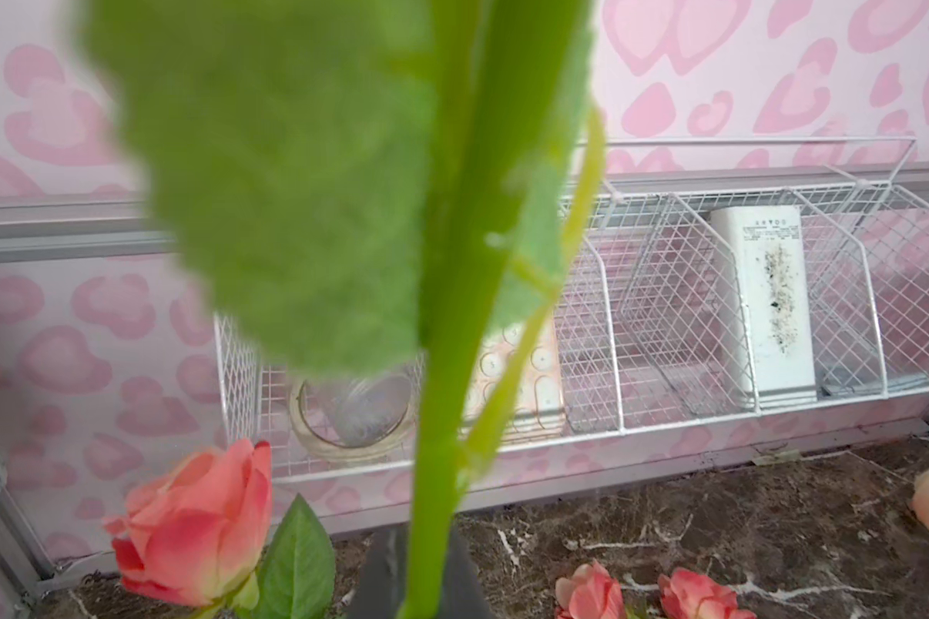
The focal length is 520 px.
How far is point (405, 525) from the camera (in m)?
0.55
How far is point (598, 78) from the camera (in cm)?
39.3
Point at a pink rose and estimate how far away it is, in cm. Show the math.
Position in the image: (189, 520)
Edge pixels: (172, 471), (245, 607)
Apparent size = √((245 − 172)² + (607 − 471)²) = 154 px
Actual size ≈ 5.8 cm
Distance = focal length × actual size ÷ apparent size = 520 × 5.8 ÷ 154 = 19.6 cm
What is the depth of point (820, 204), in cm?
43.9
